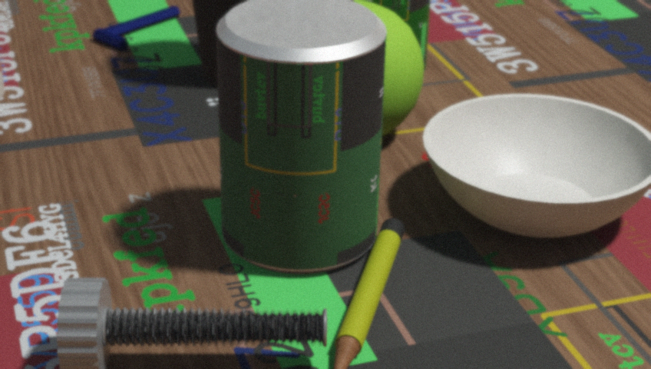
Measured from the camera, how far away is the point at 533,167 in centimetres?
61.1

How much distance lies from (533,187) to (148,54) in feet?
0.925

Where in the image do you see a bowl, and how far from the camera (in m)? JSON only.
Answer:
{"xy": [540, 162], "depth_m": 0.611}

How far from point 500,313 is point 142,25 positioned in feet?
1.236

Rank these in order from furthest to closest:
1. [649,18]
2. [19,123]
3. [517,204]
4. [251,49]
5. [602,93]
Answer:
[649,18], [602,93], [19,123], [517,204], [251,49]

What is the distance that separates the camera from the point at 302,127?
19.24 inches

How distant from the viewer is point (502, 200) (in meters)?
0.524

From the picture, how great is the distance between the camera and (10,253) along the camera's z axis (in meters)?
0.540

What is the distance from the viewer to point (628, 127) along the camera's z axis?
23.21 inches

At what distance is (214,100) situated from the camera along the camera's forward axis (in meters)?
0.690

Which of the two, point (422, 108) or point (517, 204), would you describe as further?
point (422, 108)

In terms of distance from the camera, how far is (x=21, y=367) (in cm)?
46.6

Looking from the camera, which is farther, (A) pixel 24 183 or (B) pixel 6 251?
(A) pixel 24 183

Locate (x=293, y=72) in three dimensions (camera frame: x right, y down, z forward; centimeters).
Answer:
(-1.3, -4.6, 47.7)

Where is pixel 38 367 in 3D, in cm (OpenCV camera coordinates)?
(-11.5, 7.3, 46.6)

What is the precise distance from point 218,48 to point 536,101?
0.195m

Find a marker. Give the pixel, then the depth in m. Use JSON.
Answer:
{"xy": [368, 294], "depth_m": 0.497}

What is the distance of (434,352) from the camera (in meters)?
0.480

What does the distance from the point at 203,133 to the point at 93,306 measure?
22.3 centimetres
